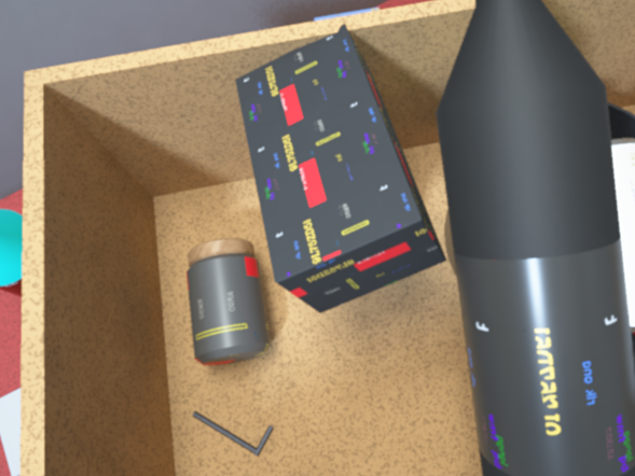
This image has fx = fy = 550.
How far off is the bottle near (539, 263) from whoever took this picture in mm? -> 254
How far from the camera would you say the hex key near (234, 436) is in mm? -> 520
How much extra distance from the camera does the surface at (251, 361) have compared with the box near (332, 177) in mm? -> 203
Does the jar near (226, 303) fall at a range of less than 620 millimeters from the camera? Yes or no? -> yes
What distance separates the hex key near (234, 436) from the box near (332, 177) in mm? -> 295
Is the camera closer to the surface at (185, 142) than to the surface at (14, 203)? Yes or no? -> yes
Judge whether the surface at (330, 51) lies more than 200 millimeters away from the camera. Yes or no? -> yes
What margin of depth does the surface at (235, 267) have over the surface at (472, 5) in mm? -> 115
